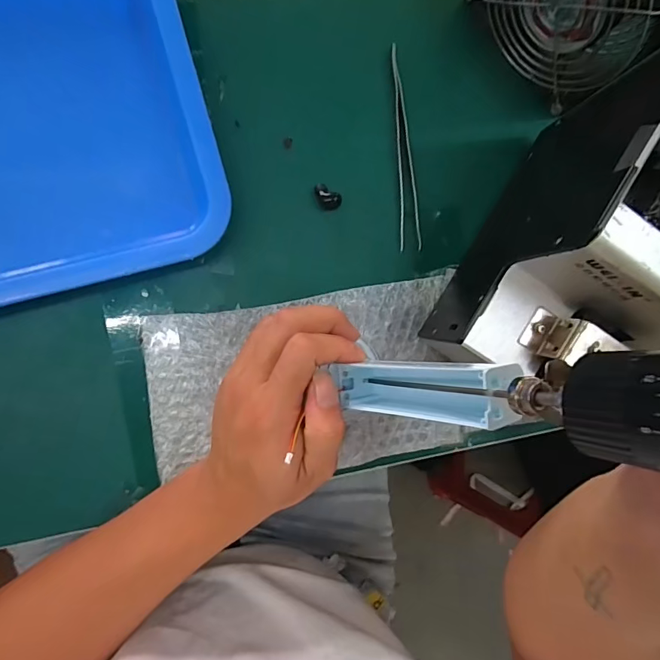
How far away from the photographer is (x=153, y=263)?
0.274 metres

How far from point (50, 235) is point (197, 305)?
0.199 m

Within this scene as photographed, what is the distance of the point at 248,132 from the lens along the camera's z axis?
314 millimetres

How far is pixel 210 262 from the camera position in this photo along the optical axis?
311mm

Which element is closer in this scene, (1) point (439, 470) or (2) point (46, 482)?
(2) point (46, 482)

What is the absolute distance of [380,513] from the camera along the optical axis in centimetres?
50.4

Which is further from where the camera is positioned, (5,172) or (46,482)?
(5,172)

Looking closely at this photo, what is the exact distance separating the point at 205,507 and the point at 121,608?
0.253 feet

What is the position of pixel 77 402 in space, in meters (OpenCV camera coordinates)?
(-0.170, 0.048, 0.300)

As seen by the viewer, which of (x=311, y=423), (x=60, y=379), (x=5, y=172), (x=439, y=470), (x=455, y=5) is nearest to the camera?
(x=311, y=423)

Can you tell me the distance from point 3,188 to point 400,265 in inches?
13.39

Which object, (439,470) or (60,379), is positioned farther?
(439,470)

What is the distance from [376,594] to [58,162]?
51.5 centimetres

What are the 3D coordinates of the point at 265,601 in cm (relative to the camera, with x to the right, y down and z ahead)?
(-4.9, 20.3, 33.5)

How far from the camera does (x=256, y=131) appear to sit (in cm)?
31.5

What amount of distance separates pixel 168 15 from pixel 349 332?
0.222 metres

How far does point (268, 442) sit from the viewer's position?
234 millimetres

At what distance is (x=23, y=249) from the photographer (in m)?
0.397

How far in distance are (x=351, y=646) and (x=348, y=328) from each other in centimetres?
21.9

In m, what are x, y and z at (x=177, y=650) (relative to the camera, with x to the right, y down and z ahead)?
(-0.097, 0.204, 0.285)

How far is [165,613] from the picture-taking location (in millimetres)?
313

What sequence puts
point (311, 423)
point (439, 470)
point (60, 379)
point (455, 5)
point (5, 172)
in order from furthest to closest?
point (439, 470) → point (5, 172) → point (455, 5) → point (60, 379) → point (311, 423)

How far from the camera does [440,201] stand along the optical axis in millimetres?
335
